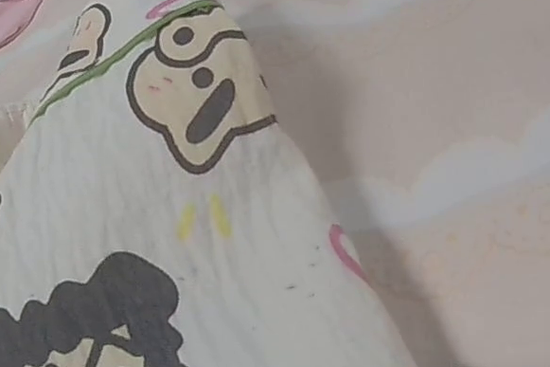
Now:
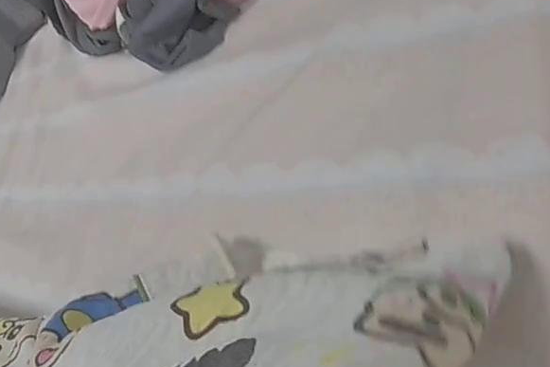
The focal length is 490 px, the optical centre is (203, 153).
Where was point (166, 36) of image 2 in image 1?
out of view
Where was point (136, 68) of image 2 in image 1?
out of view
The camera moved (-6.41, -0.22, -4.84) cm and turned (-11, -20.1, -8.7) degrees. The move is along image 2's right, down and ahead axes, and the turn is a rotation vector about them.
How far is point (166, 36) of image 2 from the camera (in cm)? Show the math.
Same point in image 1: out of view, so can't triangulate
Depth ≈ 35.1 cm
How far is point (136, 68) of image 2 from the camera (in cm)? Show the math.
Same point in image 1: out of view, so can't triangulate
Depth ≈ 38.6 cm
